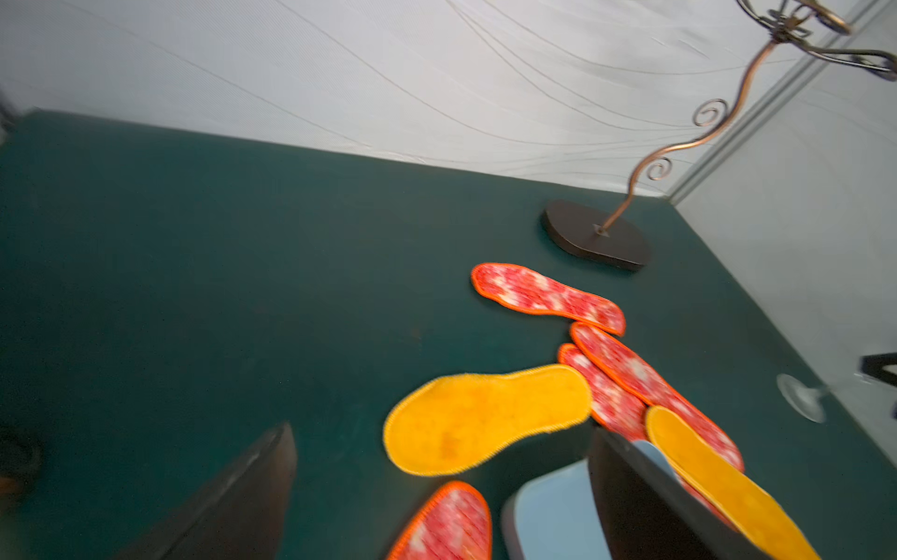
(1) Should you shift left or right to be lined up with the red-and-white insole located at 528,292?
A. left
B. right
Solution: B.
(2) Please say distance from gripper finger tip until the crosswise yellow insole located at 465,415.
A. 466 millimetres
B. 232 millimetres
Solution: B.
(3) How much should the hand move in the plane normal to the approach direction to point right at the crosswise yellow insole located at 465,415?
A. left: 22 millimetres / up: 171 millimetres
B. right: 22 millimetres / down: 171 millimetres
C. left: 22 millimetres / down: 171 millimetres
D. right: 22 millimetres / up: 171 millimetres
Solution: B.
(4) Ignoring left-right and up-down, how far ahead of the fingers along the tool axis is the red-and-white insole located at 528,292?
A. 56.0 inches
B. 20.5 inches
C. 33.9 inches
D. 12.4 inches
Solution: D.
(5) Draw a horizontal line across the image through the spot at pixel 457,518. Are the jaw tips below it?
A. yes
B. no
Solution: B.
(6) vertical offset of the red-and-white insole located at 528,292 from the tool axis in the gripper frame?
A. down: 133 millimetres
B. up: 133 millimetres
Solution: A.
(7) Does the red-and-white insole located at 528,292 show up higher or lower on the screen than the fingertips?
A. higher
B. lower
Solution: A.
